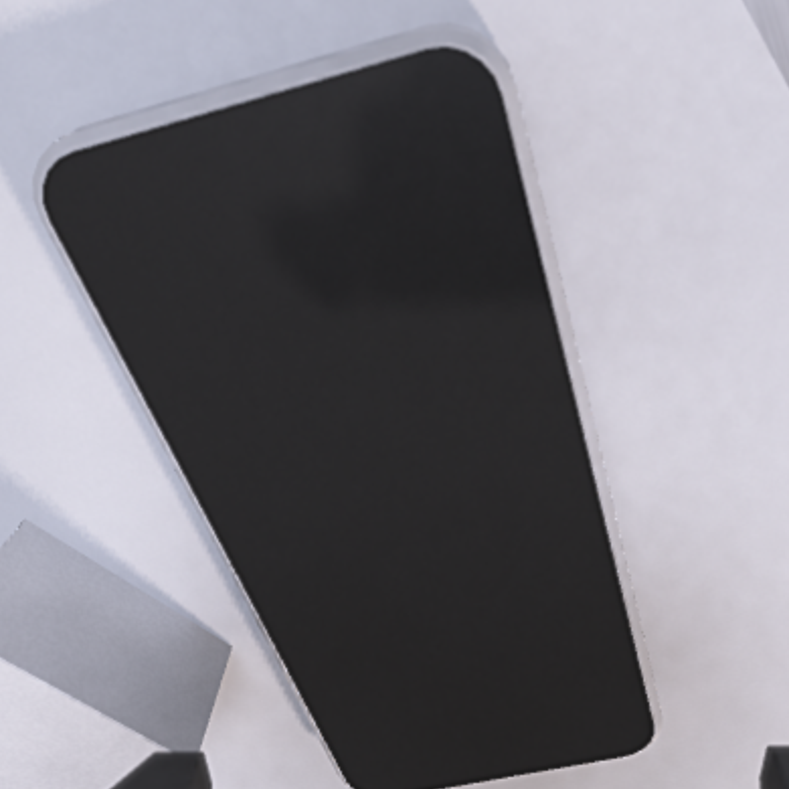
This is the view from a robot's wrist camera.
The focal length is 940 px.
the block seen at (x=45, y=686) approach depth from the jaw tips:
0.04 metres
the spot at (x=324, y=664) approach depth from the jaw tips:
0.07 metres
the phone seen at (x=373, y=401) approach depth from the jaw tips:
0.07 metres
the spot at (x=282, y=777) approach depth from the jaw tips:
0.07 metres
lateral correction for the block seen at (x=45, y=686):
left
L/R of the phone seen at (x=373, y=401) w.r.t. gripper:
left
